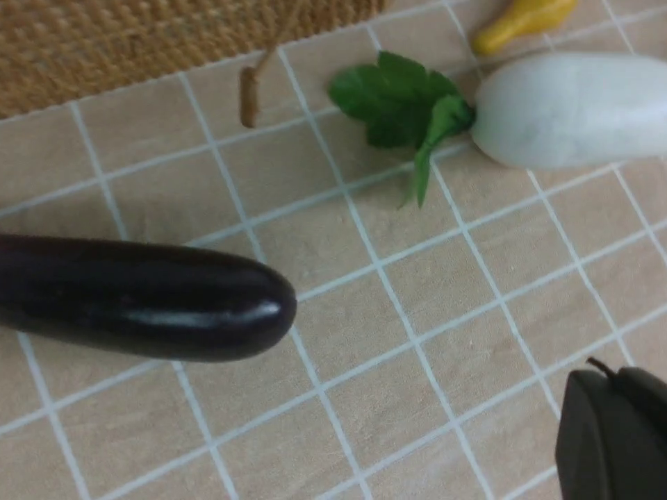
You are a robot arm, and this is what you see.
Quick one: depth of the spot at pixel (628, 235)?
31.7 centimeters
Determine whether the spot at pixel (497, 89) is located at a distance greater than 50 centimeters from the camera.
no
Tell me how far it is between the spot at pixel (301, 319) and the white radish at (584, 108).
15.5 centimeters
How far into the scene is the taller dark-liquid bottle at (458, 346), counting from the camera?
This photo doesn't show any taller dark-liquid bottle.
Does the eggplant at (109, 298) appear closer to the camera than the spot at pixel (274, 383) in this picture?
yes
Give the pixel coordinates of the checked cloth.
(400, 389)
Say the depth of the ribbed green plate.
I don't see any ribbed green plate in this image.
